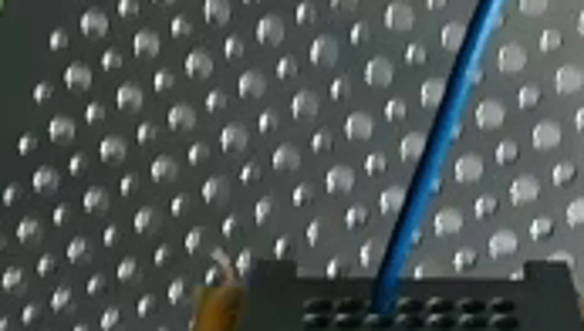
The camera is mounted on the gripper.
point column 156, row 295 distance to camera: 37 cm
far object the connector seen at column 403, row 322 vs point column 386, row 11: point column 386, row 11
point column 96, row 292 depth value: 38 cm
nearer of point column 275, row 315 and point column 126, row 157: point column 275, row 315
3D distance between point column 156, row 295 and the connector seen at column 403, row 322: 26 cm
